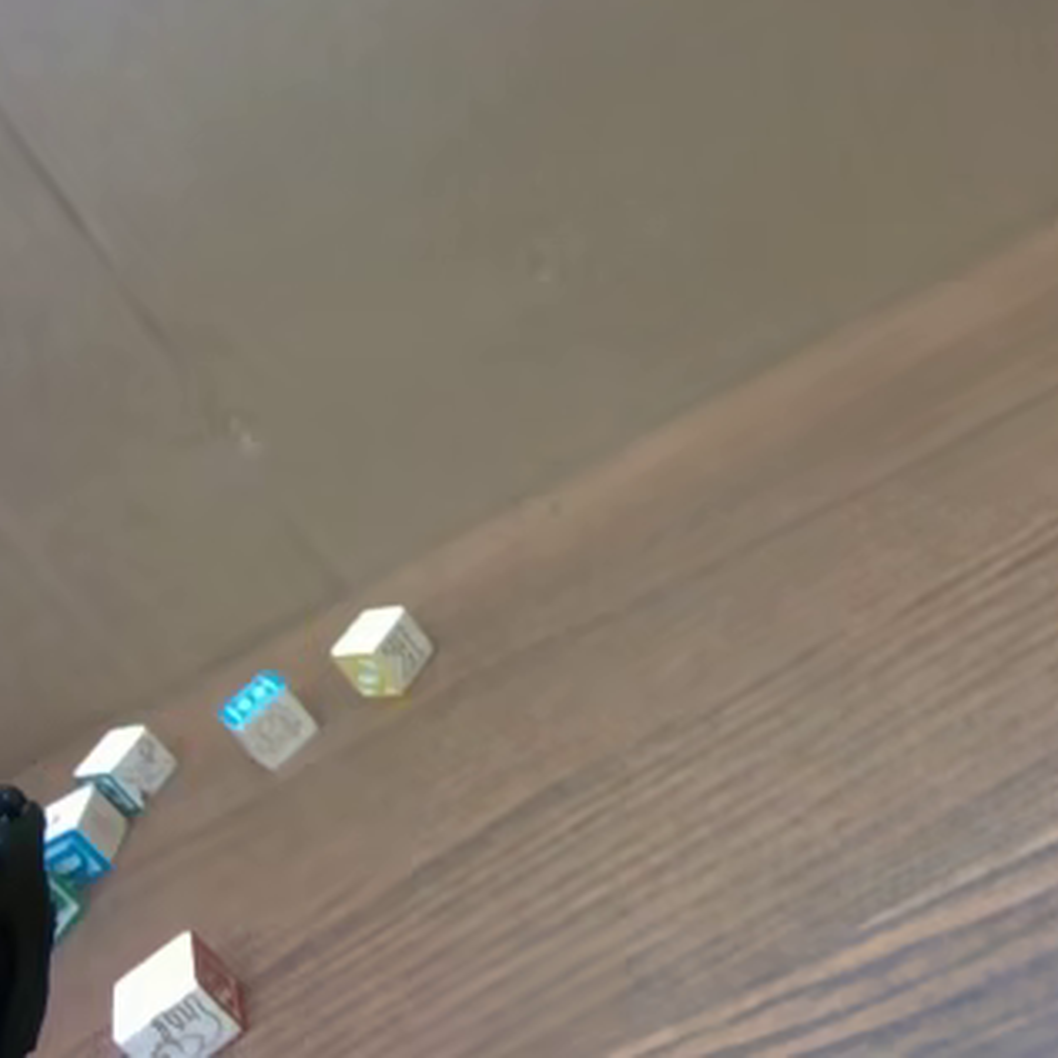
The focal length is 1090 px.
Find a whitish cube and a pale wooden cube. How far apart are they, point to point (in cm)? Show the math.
Whitish cube: at (266, 718), depth ≈ 51.0 cm
Pale wooden cube: at (383, 651), depth ≈ 51.1 cm
Gap across the image ≈ 6.4 cm
Depth gap = 51.1 - 51.0 = 0.1 cm
Distance = √(gap across the image² + depth gap²) = √(6.4² + 0.1²) = 6.4 cm
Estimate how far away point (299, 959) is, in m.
0.39
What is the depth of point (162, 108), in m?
0.54
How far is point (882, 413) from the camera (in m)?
0.52
